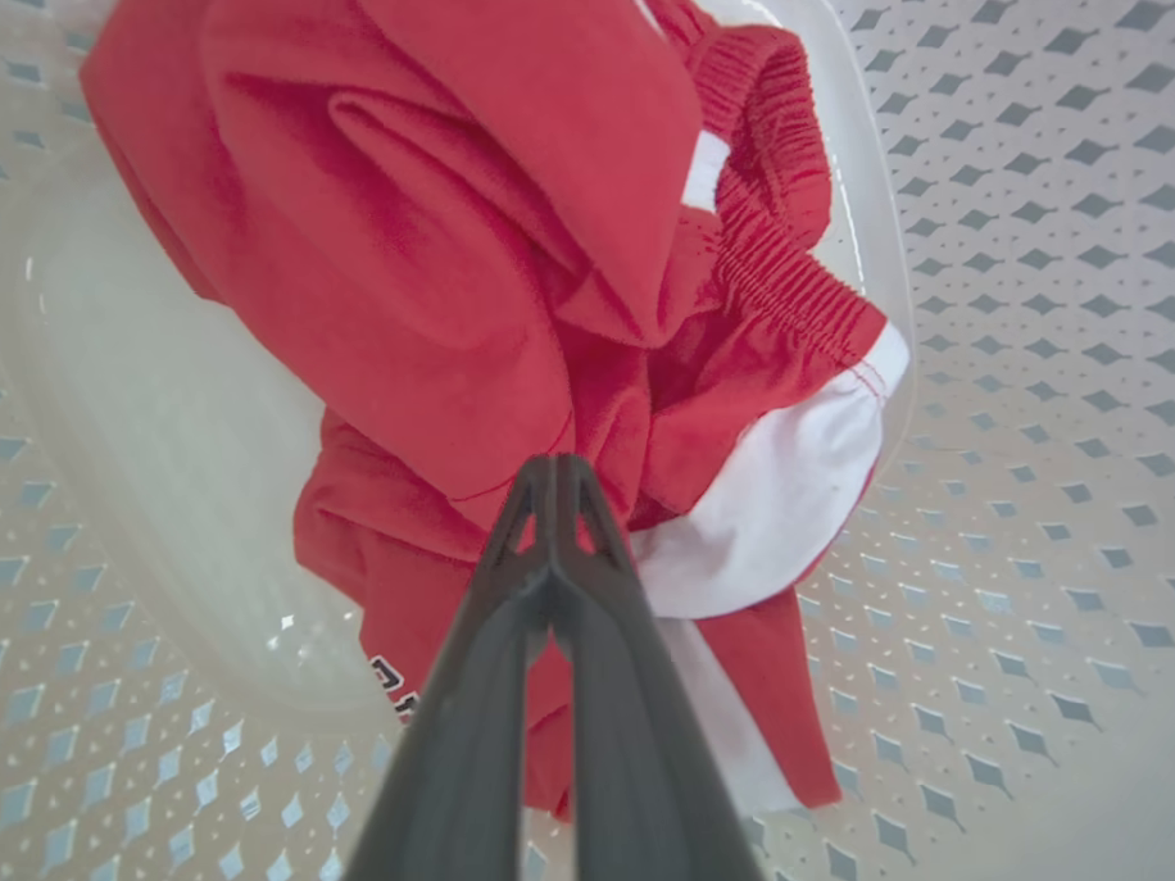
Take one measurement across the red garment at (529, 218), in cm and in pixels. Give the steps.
True span ≈ 14.2 cm
Edges: (263, 343), (808, 89)
Span in the image = √((808 − 263)² + (343 − 89)²) = 601 px
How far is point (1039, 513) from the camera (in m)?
0.15
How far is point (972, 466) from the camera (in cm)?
16.7
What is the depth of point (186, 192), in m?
0.12
